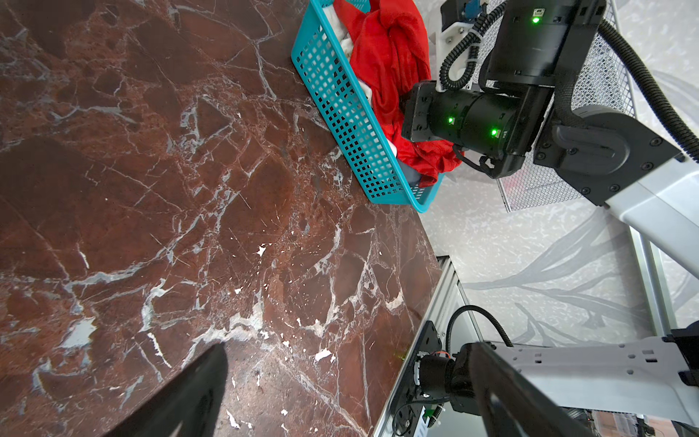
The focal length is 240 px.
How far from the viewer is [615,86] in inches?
14.74

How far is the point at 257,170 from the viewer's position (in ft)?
1.050

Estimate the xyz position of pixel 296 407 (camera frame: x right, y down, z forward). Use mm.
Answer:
(-62, 213, 293)

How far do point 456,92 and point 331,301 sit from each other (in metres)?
0.305

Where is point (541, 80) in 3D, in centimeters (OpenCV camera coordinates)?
(16.6, -11.0, 21.1)

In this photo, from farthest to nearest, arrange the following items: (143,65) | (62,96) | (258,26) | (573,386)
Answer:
(258,26) > (573,386) > (143,65) > (62,96)

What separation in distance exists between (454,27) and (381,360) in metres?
0.449

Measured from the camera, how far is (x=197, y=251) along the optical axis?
9.87 inches

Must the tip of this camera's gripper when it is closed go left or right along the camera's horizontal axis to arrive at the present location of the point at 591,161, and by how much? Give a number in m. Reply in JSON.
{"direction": "right", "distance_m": 0.197}

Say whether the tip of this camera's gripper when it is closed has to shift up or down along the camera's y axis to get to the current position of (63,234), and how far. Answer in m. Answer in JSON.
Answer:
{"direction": "up", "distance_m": 0.038}

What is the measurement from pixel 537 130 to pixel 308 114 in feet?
1.030

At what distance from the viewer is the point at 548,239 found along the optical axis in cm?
54.3

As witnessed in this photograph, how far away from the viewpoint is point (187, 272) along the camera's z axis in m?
0.241

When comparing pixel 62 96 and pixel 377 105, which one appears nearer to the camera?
pixel 62 96

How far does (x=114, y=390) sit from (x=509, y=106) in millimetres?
408

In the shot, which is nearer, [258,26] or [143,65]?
[143,65]

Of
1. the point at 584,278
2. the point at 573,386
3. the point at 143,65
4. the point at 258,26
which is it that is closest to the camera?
the point at 143,65

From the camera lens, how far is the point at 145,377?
205 mm

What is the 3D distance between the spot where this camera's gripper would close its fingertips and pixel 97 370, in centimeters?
22.0

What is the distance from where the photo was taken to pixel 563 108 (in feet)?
0.685

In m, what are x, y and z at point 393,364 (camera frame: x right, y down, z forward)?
(0.080, 0.244, 0.434)

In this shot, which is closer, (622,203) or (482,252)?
(622,203)

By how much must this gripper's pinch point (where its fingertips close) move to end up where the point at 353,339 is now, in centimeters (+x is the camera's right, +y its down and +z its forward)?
(0.8, 12.6, 28.4)

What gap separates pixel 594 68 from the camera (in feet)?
1.233

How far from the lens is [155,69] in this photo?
0.843ft

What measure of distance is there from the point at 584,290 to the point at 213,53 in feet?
2.683

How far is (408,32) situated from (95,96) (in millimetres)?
379
